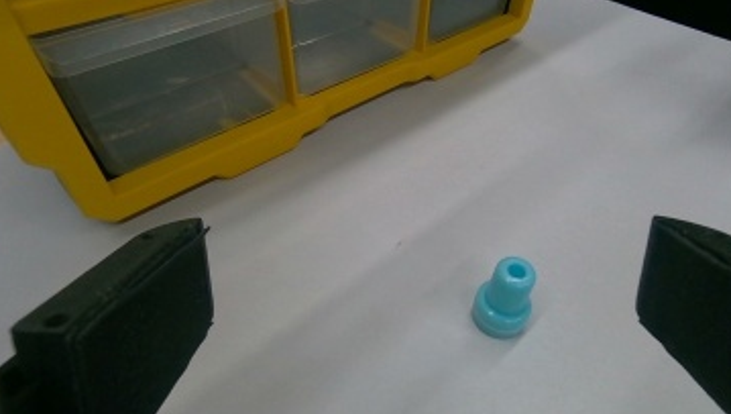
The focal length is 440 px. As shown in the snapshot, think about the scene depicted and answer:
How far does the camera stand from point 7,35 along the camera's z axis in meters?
0.168

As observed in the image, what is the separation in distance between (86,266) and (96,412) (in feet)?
0.668

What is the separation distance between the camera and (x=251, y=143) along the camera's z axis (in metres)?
0.272

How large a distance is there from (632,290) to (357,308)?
0.143 metres

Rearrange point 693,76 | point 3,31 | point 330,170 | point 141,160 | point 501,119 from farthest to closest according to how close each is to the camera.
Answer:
point 693,76
point 501,119
point 330,170
point 141,160
point 3,31

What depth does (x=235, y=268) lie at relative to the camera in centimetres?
23.3

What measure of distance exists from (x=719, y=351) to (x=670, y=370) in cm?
15.9

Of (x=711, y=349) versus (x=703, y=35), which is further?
(x=703, y=35)

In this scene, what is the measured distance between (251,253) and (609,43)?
1.293 ft

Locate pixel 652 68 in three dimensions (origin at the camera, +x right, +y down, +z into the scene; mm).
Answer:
(258, -125, 388)

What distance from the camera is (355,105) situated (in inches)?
12.76

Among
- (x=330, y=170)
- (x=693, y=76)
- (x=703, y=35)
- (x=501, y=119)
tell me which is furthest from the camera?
(x=703, y=35)

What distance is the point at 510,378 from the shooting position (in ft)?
0.634

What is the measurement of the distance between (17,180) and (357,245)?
0.710ft

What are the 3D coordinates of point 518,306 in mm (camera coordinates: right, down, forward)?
(68, 44, 194)

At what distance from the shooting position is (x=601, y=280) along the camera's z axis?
0.755 ft

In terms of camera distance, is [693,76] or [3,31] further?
[693,76]

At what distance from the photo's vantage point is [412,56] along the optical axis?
34.3 centimetres

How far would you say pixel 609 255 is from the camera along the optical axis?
241 mm

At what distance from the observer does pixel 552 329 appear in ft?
0.689

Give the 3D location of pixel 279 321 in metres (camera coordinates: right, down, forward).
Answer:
(-0.041, 0.054, 0.211)

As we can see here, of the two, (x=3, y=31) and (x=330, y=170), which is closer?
(x=3, y=31)

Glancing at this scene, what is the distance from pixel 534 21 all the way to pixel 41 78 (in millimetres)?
432
